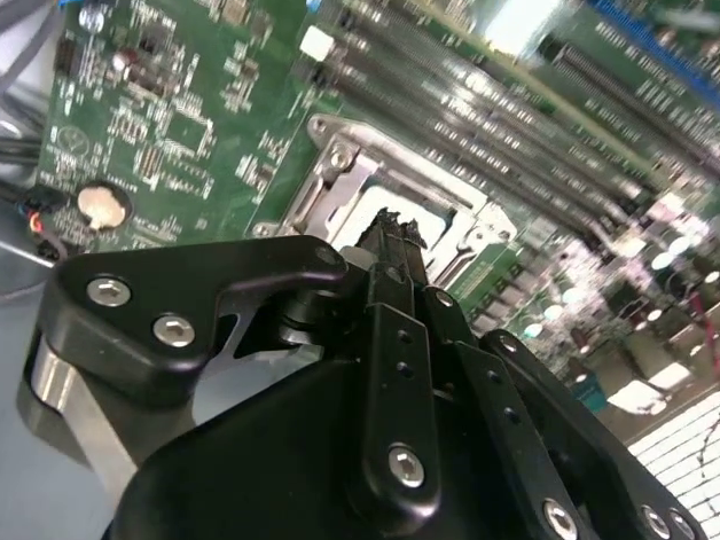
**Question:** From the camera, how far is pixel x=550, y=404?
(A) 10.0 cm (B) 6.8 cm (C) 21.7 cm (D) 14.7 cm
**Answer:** A

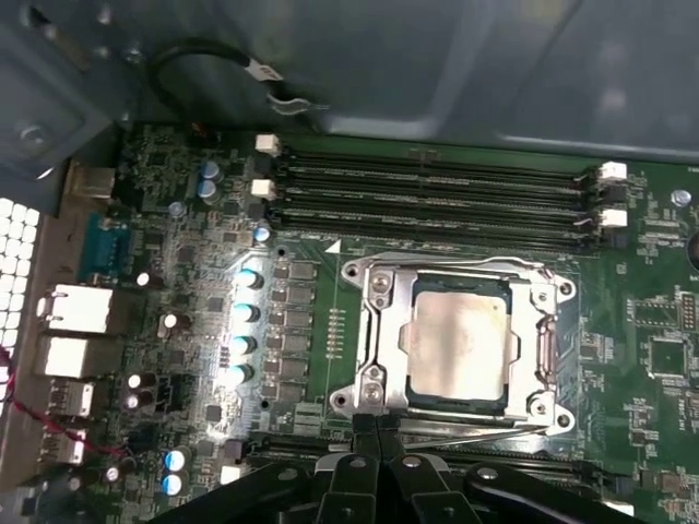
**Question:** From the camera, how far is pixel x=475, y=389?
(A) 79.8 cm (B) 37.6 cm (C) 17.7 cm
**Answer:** C

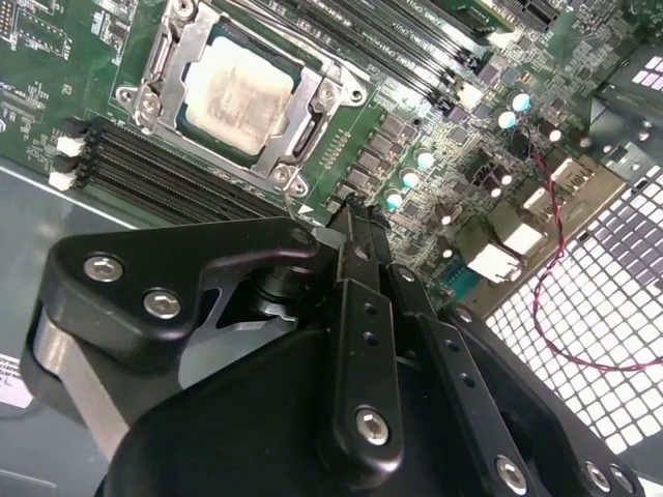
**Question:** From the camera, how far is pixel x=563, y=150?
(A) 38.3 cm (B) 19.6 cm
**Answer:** B

